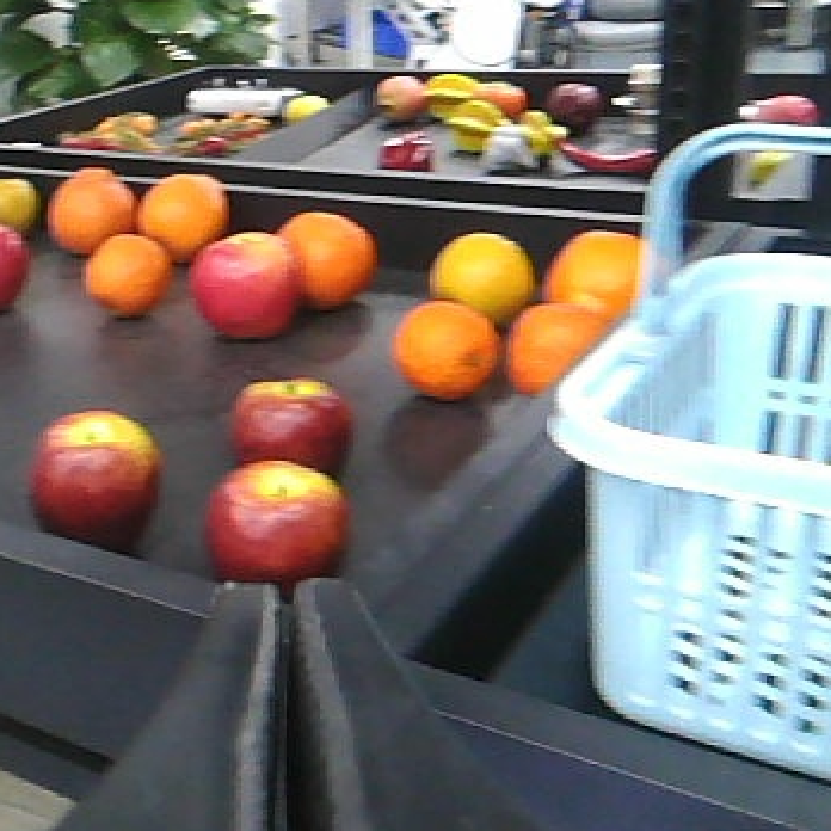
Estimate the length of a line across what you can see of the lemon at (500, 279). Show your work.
Real span ~ 8.6 cm
Opposite edges: (440, 253), (534, 295)
Span in pixels = sqrt((534 - 440)**2 + (295 - 253)**2) = 103 px
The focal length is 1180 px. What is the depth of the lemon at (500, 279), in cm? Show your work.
Depth = focal length * real span / span in pixels = 1180 * 8.6 / 103 = 98.5 cm
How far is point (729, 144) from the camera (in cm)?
50.9
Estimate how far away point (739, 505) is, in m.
0.445
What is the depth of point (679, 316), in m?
0.601
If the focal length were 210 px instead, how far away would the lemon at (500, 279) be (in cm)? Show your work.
Depth = focal length * real span / span in pixels = 210 * 8.6 / 103 = 17.5 cm
